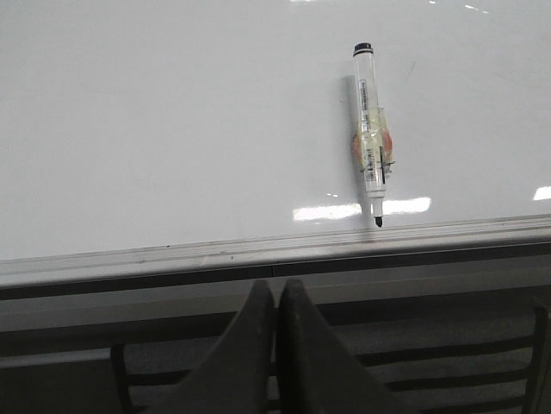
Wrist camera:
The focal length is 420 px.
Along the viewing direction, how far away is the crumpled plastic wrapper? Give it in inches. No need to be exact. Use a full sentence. Judging by eye, the crumpled plastic wrapper is 12in from the camera.
